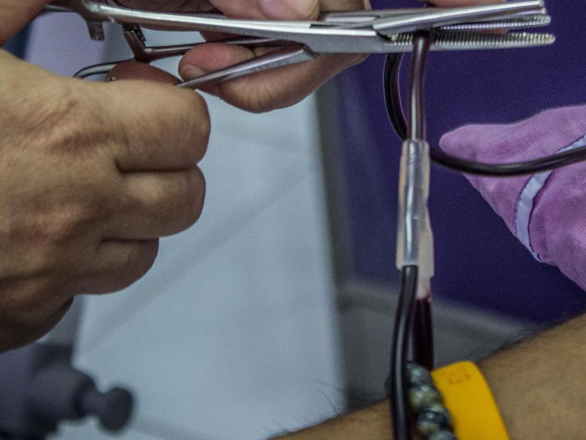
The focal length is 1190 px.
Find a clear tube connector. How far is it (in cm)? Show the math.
Position in the image: (415, 211)
Endpoints: (412, 139), (420, 290)
Span in the image = sqrt((420 - 412)^2 + (290 - 139)^2) = 151 px
Physical span: about 4.0 cm
Distance from the camera = focal length * physical span / span in the image = 1190 * 4.0 / 151 = 31.5 cm
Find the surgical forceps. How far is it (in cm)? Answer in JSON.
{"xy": [282, 32], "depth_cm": 35.4}
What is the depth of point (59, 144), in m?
0.328
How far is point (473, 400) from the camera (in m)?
0.343
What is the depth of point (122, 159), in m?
0.343
